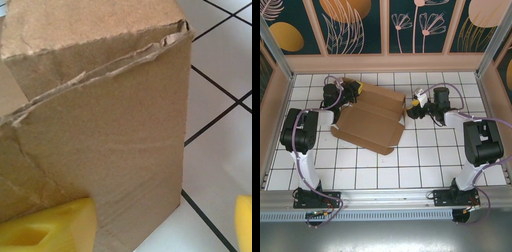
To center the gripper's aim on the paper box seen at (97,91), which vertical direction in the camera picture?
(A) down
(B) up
(B)
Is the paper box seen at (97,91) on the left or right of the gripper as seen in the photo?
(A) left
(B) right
(A)
